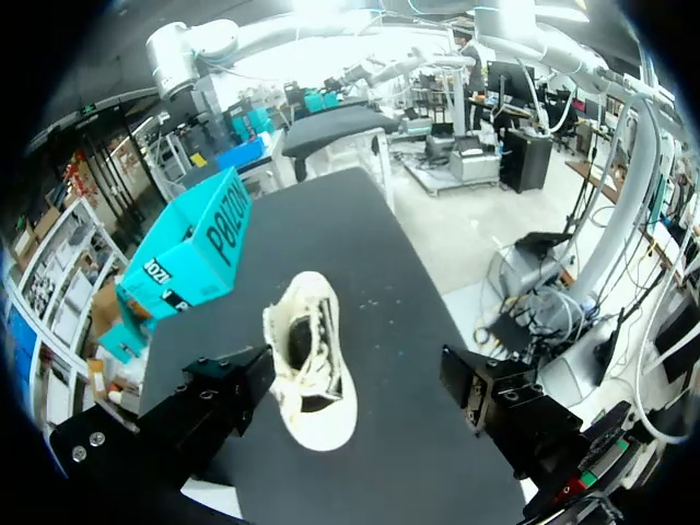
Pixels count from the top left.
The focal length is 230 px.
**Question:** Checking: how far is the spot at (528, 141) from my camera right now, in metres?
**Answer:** Depth: 1.290 m.

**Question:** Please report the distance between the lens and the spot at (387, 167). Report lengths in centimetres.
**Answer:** Roughly 138.9 cm.

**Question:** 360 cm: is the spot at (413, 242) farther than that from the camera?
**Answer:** No.

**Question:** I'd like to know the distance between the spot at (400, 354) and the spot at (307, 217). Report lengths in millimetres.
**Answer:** About 419 mm, straight-line.

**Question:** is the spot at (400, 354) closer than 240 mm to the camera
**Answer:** No.

